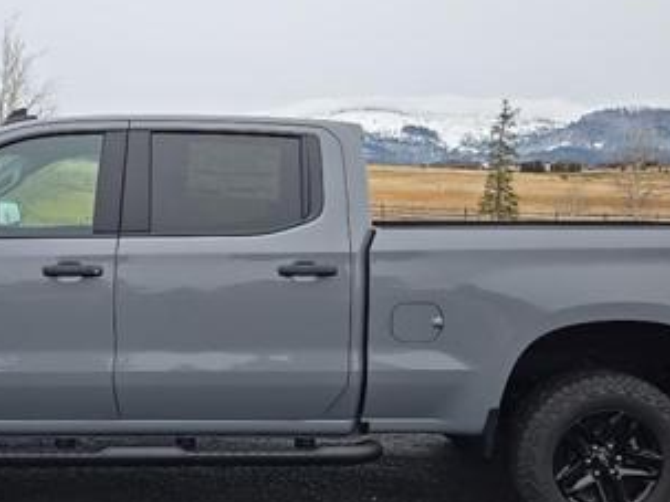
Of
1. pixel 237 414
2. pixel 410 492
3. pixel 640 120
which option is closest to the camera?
pixel 237 414

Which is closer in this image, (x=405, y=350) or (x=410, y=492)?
(x=405, y=350)

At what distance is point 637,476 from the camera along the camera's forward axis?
465cm

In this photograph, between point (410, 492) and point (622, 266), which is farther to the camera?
point (410, 492)

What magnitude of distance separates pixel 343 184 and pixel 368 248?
347 millimetres

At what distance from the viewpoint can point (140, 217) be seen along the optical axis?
14.3ft

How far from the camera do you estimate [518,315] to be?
4481mm

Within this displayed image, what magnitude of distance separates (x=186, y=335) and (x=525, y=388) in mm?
1772

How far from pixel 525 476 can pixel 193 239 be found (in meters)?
1.86

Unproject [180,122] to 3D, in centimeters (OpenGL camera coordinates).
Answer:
(-74, 61, -459)

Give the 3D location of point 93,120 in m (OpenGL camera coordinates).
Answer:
(-1.14, 0.62, -4.53)

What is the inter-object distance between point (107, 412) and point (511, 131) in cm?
6588

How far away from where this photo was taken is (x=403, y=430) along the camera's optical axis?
14.8 feet

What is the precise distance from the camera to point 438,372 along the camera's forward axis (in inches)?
175

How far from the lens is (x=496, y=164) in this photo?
63592mm

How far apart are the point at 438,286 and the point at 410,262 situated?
0.55ft

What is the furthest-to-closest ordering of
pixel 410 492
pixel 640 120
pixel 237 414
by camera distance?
1. pixel 640 120
2. pixel 410 492
3. pixel 237 414

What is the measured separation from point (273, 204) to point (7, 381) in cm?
146

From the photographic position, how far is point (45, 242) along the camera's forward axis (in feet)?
13.9

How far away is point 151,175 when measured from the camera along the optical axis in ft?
14.6

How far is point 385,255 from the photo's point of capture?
442 centimetres

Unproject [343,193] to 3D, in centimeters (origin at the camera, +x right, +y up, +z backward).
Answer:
(3, 26, -455)

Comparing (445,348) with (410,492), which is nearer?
(445,348)
